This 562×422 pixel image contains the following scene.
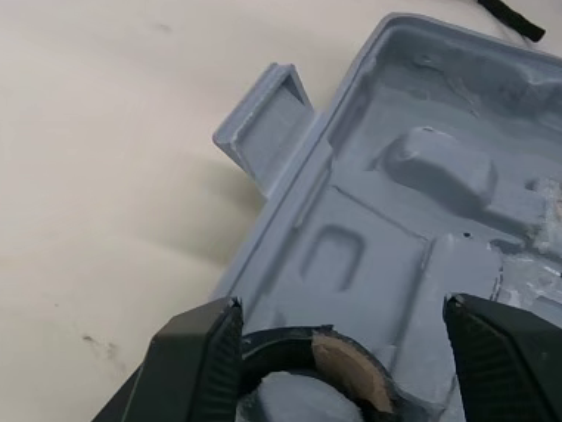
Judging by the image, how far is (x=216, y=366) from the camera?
0.07 m

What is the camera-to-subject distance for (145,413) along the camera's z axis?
6.3 cm

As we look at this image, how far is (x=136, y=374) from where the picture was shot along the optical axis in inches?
2.87

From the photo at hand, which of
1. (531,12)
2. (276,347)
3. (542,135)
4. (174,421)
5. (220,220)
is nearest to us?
(174,421)

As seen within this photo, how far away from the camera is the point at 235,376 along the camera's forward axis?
87 millimetres

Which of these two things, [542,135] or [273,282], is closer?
[273,282]

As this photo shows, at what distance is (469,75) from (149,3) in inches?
5.86

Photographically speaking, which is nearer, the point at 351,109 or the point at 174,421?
the point at 174,421

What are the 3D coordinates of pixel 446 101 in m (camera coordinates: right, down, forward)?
(0.065, -0.043, 0.231)

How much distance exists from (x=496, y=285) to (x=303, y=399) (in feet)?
0.21

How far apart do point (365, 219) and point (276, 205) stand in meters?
0.04

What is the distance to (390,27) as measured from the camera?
8.93 inches

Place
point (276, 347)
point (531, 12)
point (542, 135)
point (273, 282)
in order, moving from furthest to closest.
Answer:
point (531, 12) > point (542, 135) > point (273, 282) > point (276, 347)

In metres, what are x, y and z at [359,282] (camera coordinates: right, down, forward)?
(0.022, 0.020, 0.162)

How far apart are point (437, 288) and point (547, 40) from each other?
20.1 centimetres

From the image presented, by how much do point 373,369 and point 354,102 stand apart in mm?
108

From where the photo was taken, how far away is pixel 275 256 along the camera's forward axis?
0.15m

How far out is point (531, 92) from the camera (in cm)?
21.9

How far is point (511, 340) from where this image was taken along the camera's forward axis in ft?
0.24

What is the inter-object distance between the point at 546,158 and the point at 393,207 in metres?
0.07

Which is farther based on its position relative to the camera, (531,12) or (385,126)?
(531,12)

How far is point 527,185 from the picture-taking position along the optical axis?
202 mm

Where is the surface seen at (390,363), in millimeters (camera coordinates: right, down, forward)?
(26, 37, 136)
